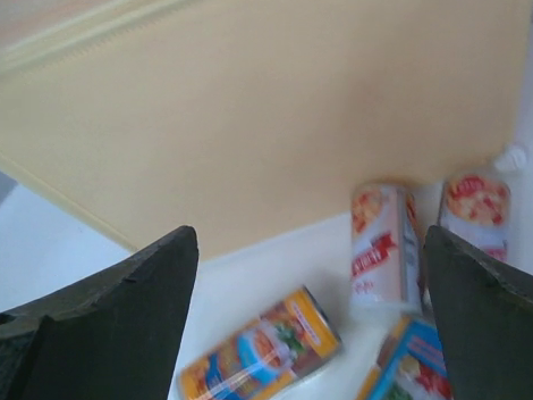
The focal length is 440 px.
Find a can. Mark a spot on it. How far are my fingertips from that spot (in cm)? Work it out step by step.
Where the fingertips would meet: at (309, 235), depth: about 14.9 cm
Can: at (282, 347), depth: about 37.6 cm
Forward = object depth - fingertip depth = 37.6 - 14.9 = 22.7 cm
Right of the fingertips: about -2.6 cm
Down from the fingertips: about 12.1 cm
Total distance = sqrt(forward^2 + right^2 + down^2) = sqrt(22.7^2 + (-2.6)^2 + 12.1^2) = 25.9 cm
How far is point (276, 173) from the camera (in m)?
0.40
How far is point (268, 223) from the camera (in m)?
0.47
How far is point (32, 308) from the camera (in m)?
0.08
